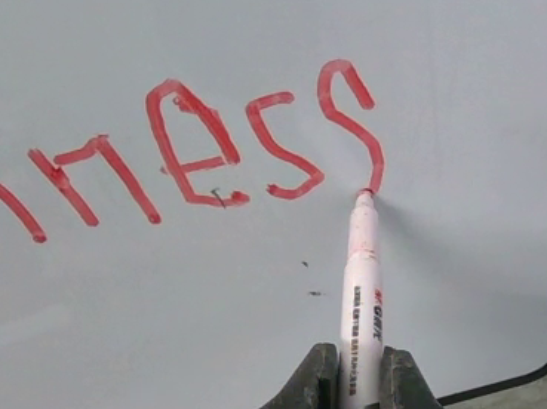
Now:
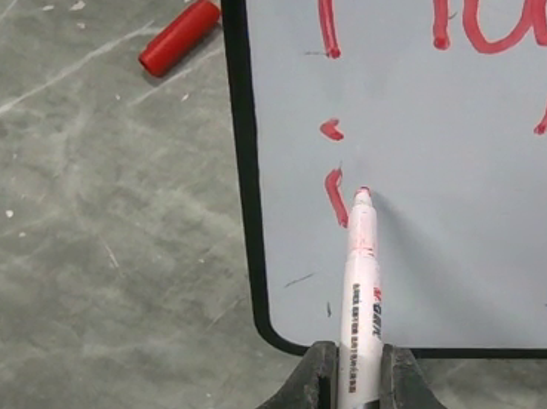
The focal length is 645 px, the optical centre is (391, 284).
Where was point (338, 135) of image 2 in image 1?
out of view
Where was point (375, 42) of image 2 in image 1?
out of view
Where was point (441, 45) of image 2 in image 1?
out of view
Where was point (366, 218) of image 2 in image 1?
moved
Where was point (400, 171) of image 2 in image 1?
out of view
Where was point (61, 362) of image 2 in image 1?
out of view
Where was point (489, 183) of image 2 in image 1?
out of view
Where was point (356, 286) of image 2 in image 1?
moved
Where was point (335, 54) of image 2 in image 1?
out of view
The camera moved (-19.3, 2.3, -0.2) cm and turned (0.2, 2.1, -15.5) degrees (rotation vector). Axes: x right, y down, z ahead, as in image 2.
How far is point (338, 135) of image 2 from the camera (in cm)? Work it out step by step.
Match in image 1: out of view, so can't triangulate
Depth: about 18.3 cm
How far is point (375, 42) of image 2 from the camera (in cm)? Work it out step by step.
Match in image 1: out of view, so can't triangulate
Depth: about 16.4 cm
